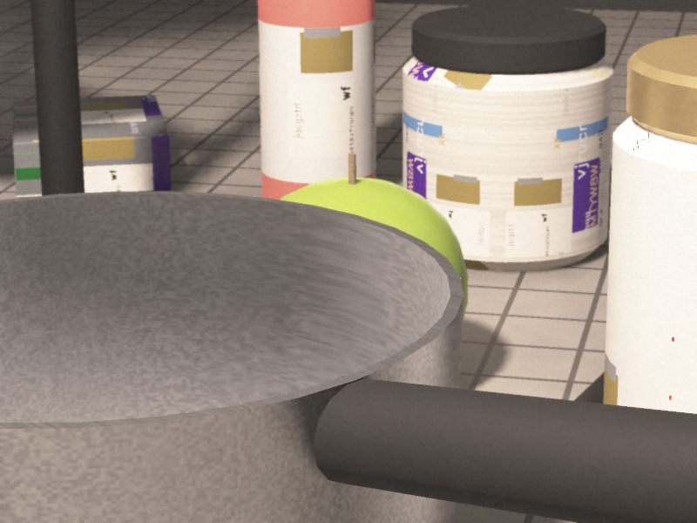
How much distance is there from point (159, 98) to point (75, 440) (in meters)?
0.723

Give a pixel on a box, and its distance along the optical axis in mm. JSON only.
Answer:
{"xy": [109, 146], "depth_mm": 862}

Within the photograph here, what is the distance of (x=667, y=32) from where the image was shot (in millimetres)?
1246

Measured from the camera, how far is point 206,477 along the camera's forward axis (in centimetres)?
36.2

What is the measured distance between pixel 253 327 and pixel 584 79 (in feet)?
0.871

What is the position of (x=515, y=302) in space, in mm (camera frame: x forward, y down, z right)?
(716, 16, 64)

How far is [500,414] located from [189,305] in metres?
0.193

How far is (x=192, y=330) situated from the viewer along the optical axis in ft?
1.709

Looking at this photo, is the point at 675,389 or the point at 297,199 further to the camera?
the point at 297,199

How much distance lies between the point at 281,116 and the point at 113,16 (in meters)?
0.529

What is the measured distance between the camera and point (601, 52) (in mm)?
746

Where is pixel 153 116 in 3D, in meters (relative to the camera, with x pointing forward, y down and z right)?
(0.903, -0.070, -0.095)

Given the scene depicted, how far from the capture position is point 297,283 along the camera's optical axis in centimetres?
50.5

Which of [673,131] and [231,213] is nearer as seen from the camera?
[673,131]

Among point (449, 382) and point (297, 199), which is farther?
point (297, 199)

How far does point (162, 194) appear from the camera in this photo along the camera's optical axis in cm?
51.1

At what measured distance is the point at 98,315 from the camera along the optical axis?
0.520m

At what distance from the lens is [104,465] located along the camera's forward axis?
1.168 feet
